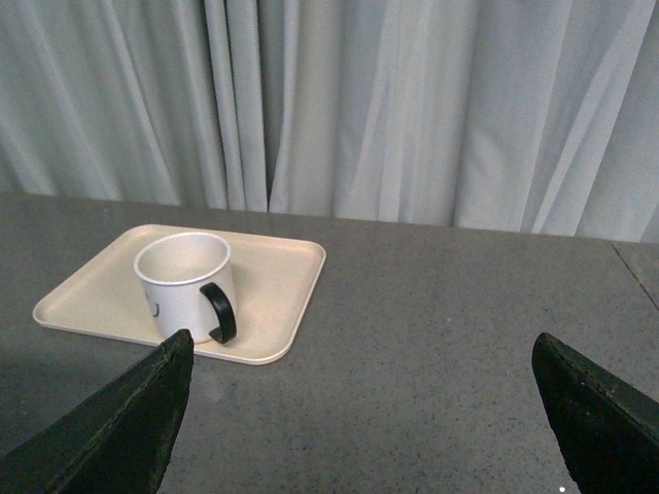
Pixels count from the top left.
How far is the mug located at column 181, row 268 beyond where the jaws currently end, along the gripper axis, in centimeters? About 31.1 centimetres, forward only.
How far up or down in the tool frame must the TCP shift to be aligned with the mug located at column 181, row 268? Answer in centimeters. In the gripper frame, the vertical correction needed to align with the mug located at column 181, row 268 is 17.5 centimetres down.
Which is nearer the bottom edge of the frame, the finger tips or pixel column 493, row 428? Pixel column 493, row 428 is closer to the bottom edge than the finger tips.
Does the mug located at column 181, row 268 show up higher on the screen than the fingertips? Yes.
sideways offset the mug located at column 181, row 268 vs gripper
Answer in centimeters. 17.5 centimetres left to line up with the mug located at column 181, row 268.
